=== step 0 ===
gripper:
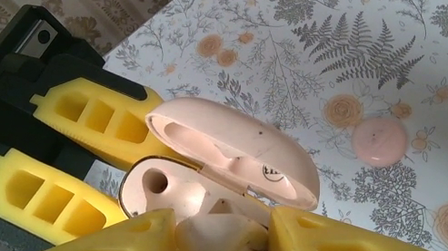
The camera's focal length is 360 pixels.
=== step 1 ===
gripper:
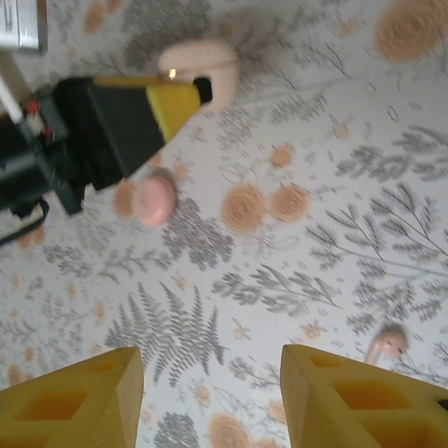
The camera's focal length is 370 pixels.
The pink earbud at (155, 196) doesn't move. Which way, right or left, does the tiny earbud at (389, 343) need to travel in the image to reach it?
left
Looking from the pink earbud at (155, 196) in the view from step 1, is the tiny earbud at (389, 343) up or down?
down
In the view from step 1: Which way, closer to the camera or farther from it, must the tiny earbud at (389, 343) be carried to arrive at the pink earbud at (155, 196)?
farther
